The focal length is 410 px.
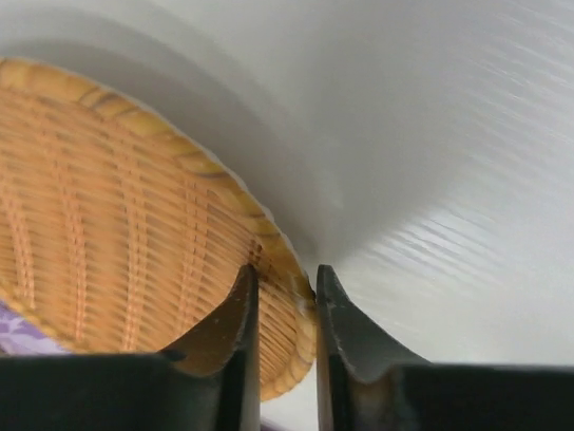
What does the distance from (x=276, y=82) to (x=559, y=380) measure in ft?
0.330

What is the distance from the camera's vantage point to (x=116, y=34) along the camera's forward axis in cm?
12.4

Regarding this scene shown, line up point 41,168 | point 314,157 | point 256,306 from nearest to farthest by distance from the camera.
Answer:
point 256,306 → point 314,157 → point 41,168

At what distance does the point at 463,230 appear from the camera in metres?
0.124

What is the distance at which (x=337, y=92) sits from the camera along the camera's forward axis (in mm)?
111

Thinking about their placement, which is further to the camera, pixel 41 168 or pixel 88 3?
pixel 41 168

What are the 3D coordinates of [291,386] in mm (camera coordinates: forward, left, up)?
(165, -2, -68)

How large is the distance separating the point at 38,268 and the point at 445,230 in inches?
7.03

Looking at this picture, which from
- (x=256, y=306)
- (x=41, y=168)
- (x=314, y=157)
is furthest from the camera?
(x=41, y=168)

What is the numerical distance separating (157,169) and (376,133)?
7.2 cm

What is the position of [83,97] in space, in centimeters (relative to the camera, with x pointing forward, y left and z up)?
(12.4, 6.0, 3.5)

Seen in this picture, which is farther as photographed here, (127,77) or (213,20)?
(127,77)

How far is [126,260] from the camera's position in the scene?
6.73 inches

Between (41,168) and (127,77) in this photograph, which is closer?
(127,77)

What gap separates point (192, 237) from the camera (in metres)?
0.151

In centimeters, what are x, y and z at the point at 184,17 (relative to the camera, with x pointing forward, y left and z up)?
(11.4, 2.8, 5.4)

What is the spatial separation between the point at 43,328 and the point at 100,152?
0.124 meters

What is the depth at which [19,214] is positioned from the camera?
177mm

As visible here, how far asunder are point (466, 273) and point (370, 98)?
6.7 cm

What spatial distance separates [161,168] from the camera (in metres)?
0.137

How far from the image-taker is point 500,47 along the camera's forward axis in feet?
0.299

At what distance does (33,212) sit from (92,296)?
4.5 centimetres

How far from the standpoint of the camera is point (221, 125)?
0.429ft
